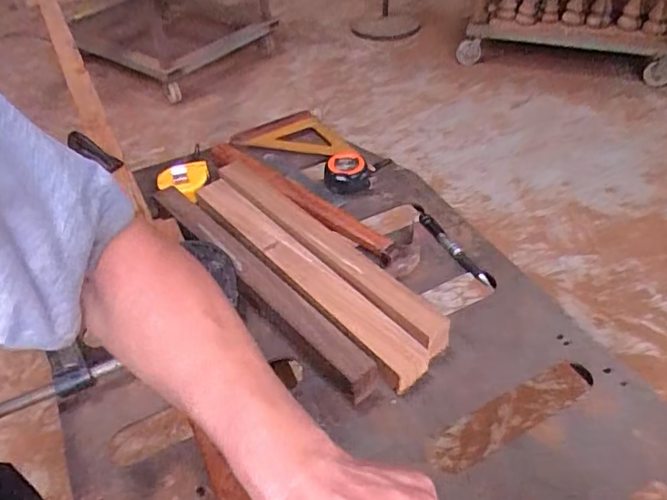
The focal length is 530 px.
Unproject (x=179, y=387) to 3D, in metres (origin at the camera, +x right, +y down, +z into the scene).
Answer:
(-0.092, 0.082, 0.323)

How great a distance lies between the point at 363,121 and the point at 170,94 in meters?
1.063

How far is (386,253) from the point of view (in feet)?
2.060

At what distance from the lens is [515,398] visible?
50.6 centimetres

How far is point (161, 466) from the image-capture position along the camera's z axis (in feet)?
1.558

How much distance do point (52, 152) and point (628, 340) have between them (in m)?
1.535

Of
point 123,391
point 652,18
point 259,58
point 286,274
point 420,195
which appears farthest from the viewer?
point 259,58

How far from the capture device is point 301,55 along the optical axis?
260.6cm

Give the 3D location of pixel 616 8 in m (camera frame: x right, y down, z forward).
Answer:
(1.127, -0.962, 2.084)

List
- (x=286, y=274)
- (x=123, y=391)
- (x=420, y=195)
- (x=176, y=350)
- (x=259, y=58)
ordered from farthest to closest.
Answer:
(x=259, y=58) > (x=420, y=195) > (x=286, y=274) > (x=123, y=391) > (x=176, y=350)

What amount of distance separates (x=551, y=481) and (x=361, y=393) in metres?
0.182

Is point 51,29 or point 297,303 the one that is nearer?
point 297,303

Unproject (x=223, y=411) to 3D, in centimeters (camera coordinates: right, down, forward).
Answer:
(-6.4, 9.4, 31.3)

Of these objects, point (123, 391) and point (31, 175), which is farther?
point (123, 391)

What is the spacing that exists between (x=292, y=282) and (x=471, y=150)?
157.5 centimetres

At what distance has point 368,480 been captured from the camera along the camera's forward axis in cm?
30.5

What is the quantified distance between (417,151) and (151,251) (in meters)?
2.001

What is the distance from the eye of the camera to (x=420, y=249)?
630mm

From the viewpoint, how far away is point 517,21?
7.302 feet

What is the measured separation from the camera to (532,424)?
1.602 ft

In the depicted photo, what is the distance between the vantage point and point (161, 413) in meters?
0.508

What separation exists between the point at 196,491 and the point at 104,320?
0.197 meters

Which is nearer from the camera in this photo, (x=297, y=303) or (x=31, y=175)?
(x=31, y=175)
